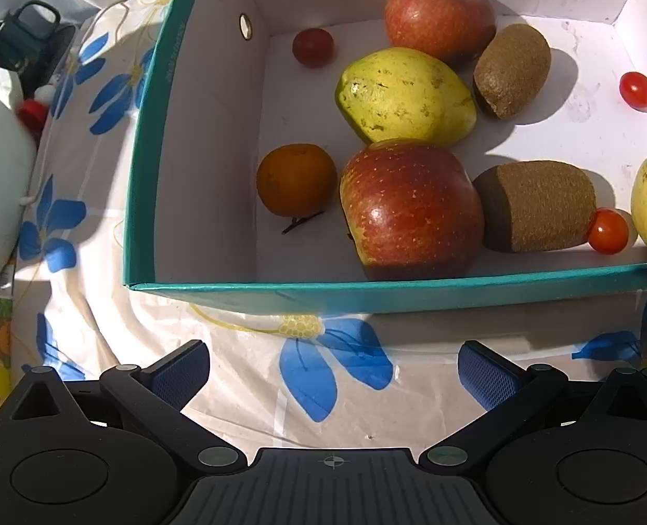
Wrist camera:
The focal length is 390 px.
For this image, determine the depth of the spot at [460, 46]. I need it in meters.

roughly 0.180 meters

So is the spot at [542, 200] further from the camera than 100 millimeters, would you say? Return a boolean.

true

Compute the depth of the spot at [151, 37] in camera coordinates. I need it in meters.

roughly 0.284 meters

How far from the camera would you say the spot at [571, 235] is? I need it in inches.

roughly 6.2 inches

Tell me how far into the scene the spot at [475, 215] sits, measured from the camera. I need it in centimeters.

roughly 14.5 centimeters

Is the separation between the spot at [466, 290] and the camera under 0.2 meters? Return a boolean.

true

